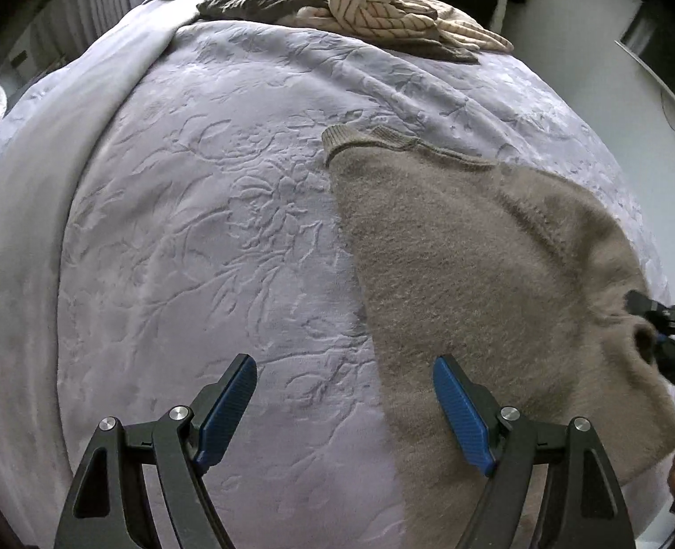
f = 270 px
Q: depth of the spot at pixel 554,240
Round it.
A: 16 cm.
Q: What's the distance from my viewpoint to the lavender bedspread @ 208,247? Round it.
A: 16 cm.
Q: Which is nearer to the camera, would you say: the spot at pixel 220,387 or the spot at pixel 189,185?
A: The spot at pixel 220,387.
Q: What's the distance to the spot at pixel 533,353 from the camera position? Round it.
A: 14 cm.
